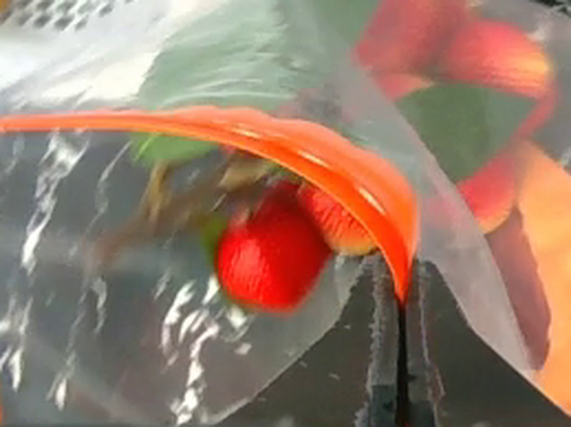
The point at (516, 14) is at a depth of 15.1 in.
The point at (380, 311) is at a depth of 4.6 in.
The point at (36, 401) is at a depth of 19.8 in.
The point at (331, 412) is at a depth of 3.3 in.
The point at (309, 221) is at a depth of 11.3 in.
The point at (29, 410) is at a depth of 19.9 in.
